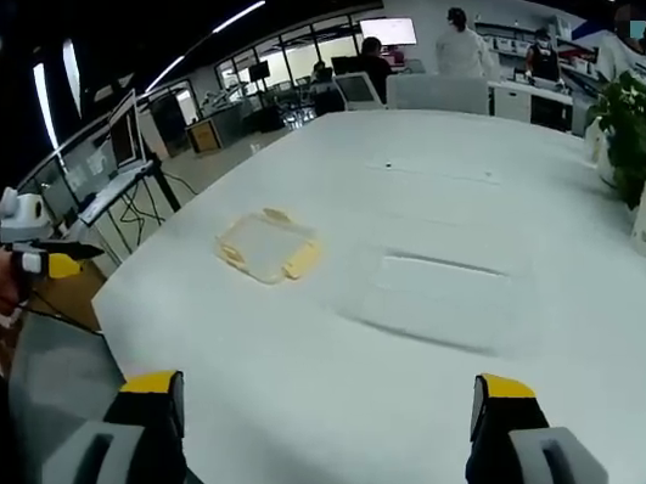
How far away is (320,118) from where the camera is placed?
1.078 metres

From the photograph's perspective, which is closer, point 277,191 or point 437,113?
point 277,191

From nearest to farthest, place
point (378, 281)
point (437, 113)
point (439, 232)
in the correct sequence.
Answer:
point (378, 281) → point (439, 232) → point (437, 113)

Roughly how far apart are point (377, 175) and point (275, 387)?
419 millimetres

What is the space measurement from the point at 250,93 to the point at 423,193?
5812mm

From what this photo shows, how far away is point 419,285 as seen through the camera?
268 millimetres

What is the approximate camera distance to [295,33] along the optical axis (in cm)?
437.3

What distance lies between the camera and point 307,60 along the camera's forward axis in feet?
15.406

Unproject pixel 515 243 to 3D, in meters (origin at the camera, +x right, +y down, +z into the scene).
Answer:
(0.257, -0.001, 0.273)

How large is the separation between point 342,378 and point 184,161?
237.86 inches

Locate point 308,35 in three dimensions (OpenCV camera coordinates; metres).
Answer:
(-0.335, -4.629, 4.362)

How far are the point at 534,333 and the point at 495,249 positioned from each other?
0.417 ft

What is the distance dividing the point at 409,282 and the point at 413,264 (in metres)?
0.029

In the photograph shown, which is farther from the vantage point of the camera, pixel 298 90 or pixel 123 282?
pixel 298 90

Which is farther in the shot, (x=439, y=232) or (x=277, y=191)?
(x=277, y=191)

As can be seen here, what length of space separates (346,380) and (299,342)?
6.5 cm

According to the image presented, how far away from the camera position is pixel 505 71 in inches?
112.54

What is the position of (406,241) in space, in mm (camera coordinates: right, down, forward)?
(111, -1, 327)

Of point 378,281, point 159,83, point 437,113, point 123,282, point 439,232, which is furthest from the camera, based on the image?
point 159,83

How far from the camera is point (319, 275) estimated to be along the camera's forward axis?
1.040ft

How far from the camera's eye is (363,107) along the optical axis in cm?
210.1

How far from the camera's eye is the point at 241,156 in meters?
3.793

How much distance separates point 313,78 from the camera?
14.535 ft
